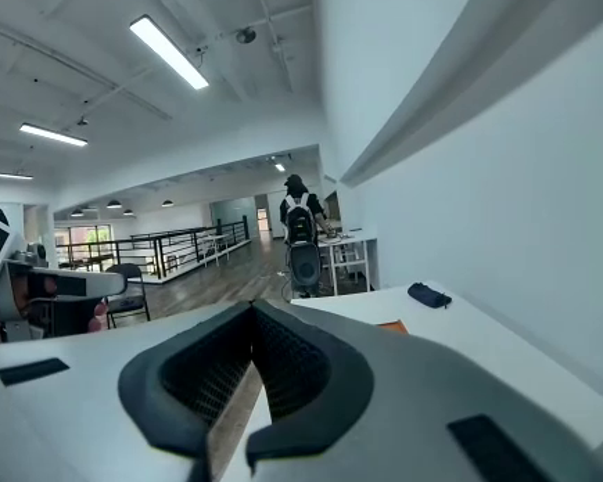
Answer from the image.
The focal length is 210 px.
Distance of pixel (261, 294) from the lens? 297.1 centimeters.
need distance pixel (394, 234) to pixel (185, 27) 277.0 centimeters.
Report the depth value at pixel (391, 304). 75.1 centimeters.
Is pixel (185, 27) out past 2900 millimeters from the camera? No.
